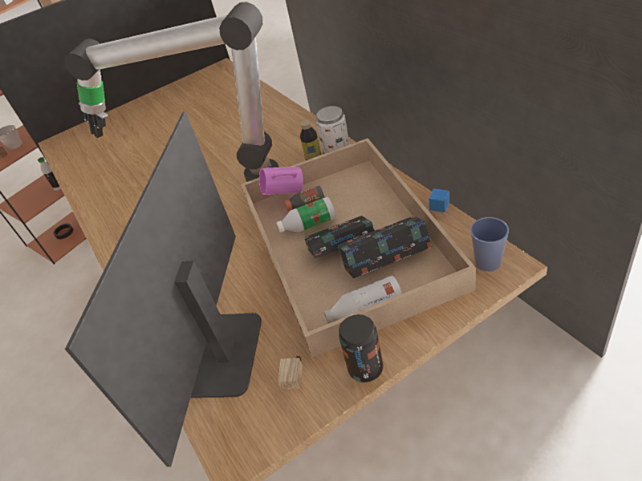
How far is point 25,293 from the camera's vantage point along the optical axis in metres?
2.604

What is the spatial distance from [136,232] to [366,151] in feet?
2.926

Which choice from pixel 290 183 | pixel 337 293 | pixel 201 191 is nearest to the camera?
pixel 201 191

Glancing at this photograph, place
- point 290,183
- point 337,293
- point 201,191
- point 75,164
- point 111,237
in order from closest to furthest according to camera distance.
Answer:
point 201,191 < point 337,293 < point 290,183 < point 111,237 < point 75,164

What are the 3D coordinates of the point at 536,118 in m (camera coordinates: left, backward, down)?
(-0.604, -1.532, -0.343)

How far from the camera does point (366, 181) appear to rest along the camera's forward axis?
1.596 metres

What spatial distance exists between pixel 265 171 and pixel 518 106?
748 mm

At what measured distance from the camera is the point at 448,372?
189.3 cm

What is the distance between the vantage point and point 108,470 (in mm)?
1861

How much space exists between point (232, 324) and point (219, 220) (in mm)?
248

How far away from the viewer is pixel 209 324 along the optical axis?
1.119 m

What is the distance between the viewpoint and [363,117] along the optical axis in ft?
7.808

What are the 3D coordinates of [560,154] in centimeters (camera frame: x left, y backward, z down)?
(-66.8, -152.4, -24.0)

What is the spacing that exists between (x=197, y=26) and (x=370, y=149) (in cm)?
57.9

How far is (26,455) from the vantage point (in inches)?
77.27

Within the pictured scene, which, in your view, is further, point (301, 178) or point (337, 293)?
point (301, 178)

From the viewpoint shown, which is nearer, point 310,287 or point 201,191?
point 201,191

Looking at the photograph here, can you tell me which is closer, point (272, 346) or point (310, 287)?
point (272, 346)

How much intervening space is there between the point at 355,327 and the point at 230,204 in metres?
0.732

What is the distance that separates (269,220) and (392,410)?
31.05 inches

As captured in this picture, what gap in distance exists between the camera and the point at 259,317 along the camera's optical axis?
128.8 cm

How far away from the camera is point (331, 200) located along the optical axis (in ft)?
5.122

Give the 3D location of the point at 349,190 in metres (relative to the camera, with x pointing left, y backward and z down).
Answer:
(-0.082, -1.581, -0.145)
